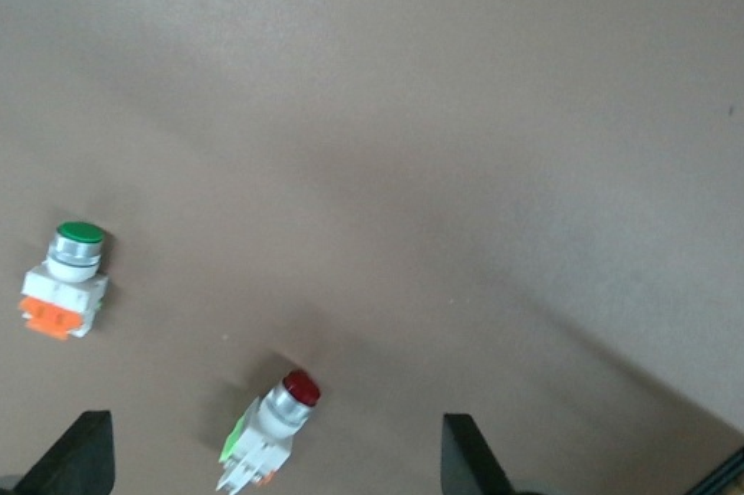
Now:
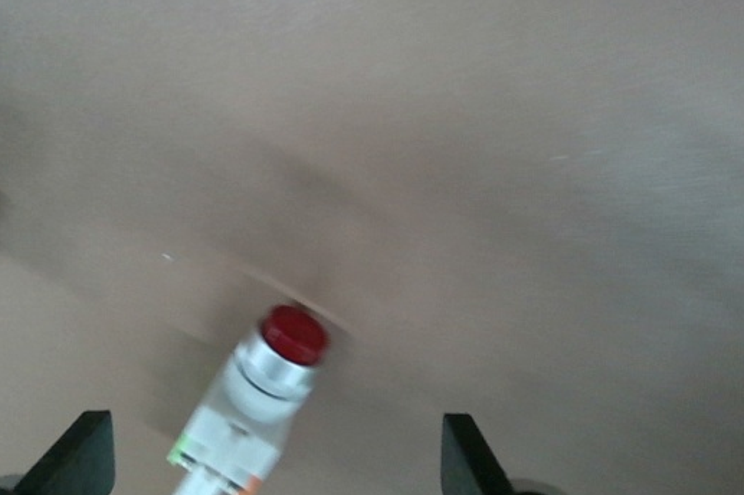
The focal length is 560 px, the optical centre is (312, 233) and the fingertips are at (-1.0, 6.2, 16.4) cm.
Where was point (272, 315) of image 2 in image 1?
[290, 375]
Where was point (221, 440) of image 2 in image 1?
[255, 447]
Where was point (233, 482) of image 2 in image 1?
[259, 472]
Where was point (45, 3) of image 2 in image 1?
[171, 190]
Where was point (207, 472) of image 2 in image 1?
[244, 466]
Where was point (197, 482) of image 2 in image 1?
[238, 472]
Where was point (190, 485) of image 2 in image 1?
[233, 474]
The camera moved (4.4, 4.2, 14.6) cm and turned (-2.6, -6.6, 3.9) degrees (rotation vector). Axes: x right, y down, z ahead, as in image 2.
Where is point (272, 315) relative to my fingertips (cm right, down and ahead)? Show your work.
Match in image 1: (290, 375)
Lens distortion: small
With the camera's turn undone = (290, 375) rotated by (2.6, 6.6, -3.9) degrees = (363, 348)
Parallax in x = 363 - 272 = 91 px
Pixels from centre = 363 - 312 = 51 px
Depth = (focal length × move right - pixels from centre × move ahead) / parallax = (560 × 4.4 - 51 × 14.6) / 91 = (2464 - 744.6) / 91 = 1719.4 / 91 = 18.9 cm
Right of the camera = (x - centre x) × depth / focal length = (272 - 312) × 18.9 / 560 = -1.4 cm
Down from the camera = (y - centre y) × depth / focal length = (315 - 233) × 18.9 / 560 = 2.8 cm
Offset = (right, down, depth) - fingertips = (-1.4, 2.8, 18.9) - (-1.0, 6.2, 16.4) = (-0.4, -3.4, 2.5) cm
Would the fingertips close on that exact spot? no
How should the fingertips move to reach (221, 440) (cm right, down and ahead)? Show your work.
Match in image 1: (255, 447)
Lens distortion: small
With the camera's turn undone = (255, 447) rotated by (2.6, 6.6, -3.9) degrees = (334, 419)
Parallax in x = 334 - 221 = 113 px
Pixels from centre = 334 - 312 = 22 px
Depth = (focal length × move right - pixels from centre × move ahead) / parallax = (560 × 4.4 - 22 × 14.6) / 113 = (2464 - 321.2) / 113 = 2142.8 / 113 = 19.0 cm
Right of the camera = (x - centre x) × depth / focal length = (221 - 312) × 19.0 / 560 = -3.1 cm
Down from the camera = (y - centre y) × depth / focal length = (440 - 233) × 19.0 / 560 = 7.0 cm
Offset = (right, down, depth) - fingertips = (-3.1, 7.0, 19.0) - (-1.0, 6.2, 16.4) = (-2.1, 0.8, 2.6) cm
Would the fingertips close on that exact spot? no
